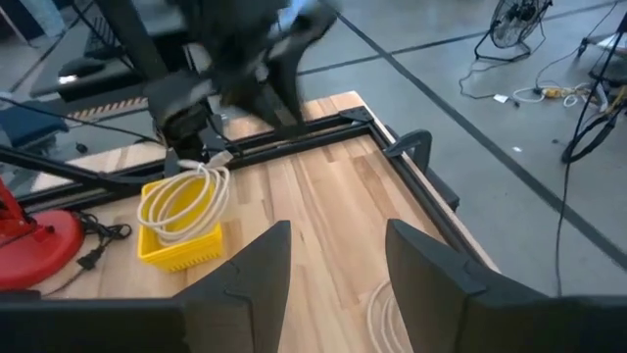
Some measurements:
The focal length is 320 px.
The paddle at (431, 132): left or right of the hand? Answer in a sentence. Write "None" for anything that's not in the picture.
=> None
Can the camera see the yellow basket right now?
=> yep
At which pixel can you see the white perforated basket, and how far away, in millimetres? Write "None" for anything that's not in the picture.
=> None
